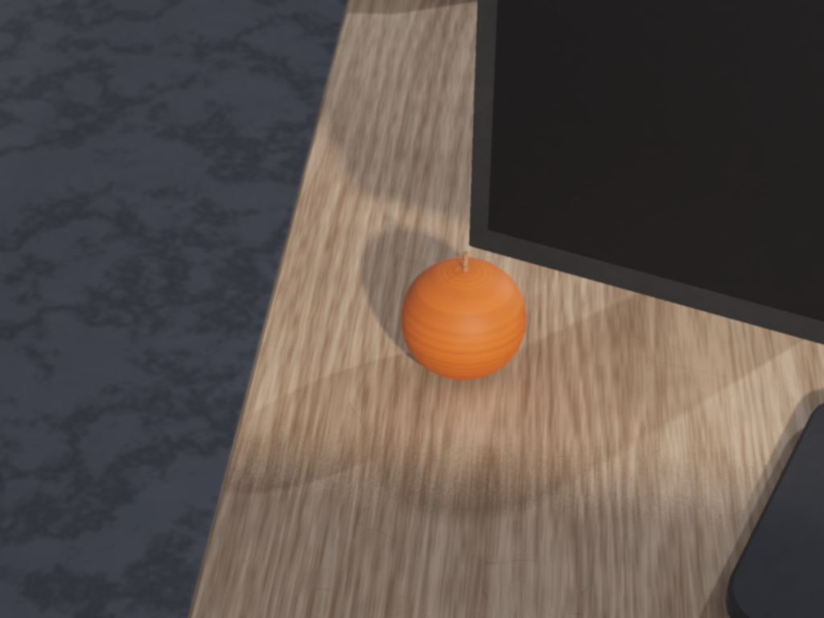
Which of the point at [492, 381] and the point at [633, 239] is at the front, depth-wise?
A. the point at [633, 239]
B. the point at [492, 381]
A
Which of the point at [529, 267] and the point at [62, 84] is at the front, depth-wise?
A. the point at [62, 84]
B. the point at [529, 267]
B
Which of the point at [623, 187] and the point at [278, 109] is at the front, depth-wise?
A. the point at [278, 109]
B. the point at [623, 187]
B
Camera distance of the point at [440, 268]?
A. 1446 mm
B. 468 mm
C. 823 mm
C
How far is the point at [440, 268] away from the point at [62, 84]?
A. 205 mm
B. 434 mm
C. 1952 mm
D. 921 mm
C
How far would I have to move to get from the point at [278, 109] to the point at [492, 381] in a straight line?
A. 1819 mm
B. 379 mm
C. 830 mm
D. 173 mm
A
